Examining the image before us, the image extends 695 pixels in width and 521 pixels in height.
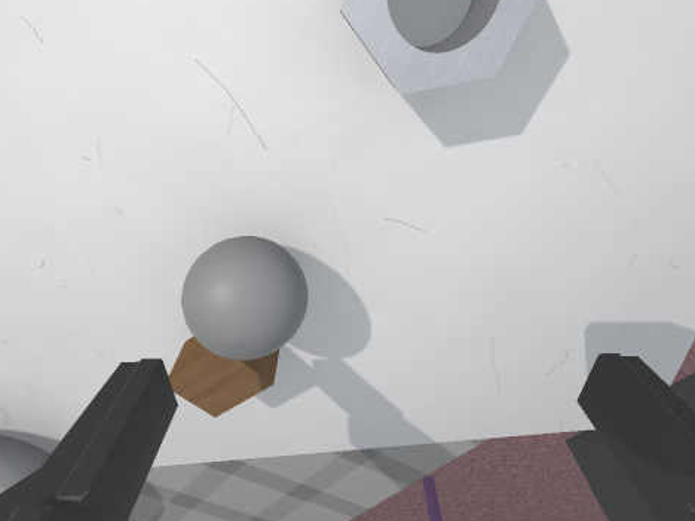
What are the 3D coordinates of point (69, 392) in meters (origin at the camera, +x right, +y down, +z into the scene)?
(-0.134, 0.063, 0.176)

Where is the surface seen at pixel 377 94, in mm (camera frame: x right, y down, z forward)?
(9, -48, 106)

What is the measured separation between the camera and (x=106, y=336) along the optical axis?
0.156 metres

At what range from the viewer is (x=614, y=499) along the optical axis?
5.289ft

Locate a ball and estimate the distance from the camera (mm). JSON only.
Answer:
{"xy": [244, 297], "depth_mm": 101}

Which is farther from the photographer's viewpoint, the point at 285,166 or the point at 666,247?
the point at 666,247

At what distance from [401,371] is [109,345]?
13.0 cm

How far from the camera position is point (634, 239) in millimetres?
136

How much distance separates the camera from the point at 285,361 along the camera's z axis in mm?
167

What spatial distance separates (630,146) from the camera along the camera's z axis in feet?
0.383

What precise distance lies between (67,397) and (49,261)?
3.25 inches

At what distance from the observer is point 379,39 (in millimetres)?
81

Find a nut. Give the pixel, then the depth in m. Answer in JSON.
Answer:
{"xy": [474, 33], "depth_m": 0.084}

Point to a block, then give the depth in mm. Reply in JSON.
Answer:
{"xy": [219, 377], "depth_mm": 138}

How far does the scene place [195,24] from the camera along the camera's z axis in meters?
0.095

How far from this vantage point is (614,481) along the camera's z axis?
5.390 ft

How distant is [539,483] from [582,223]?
2.546 metres

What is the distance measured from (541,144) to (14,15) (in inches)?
5.96
